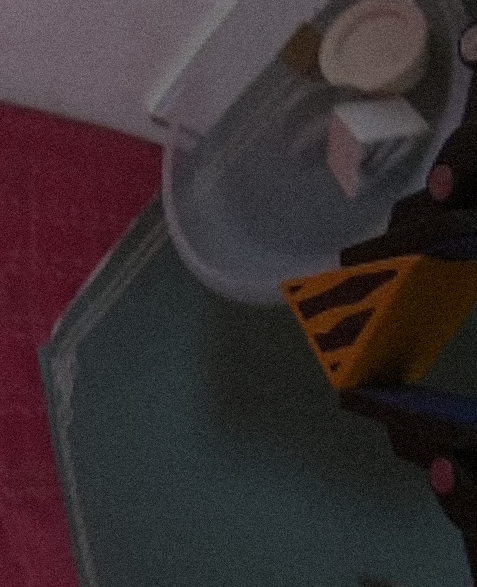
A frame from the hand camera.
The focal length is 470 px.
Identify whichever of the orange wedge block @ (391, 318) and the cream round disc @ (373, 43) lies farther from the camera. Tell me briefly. The cream round disc.
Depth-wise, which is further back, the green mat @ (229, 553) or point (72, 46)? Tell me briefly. I'd go with point (72, 46).
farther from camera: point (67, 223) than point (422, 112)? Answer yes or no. Yes
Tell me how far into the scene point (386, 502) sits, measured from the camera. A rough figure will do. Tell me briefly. It's roughly 20 centimetres from the lens.
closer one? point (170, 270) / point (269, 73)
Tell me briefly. Point (269, 73), I think.
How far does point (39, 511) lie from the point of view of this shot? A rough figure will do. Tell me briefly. It's roughly 43 centimetres from the lens.
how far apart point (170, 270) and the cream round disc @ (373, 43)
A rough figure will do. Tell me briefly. Around 22 centimetres.
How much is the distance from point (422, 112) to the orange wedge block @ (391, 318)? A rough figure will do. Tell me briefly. approx 16 centimetres
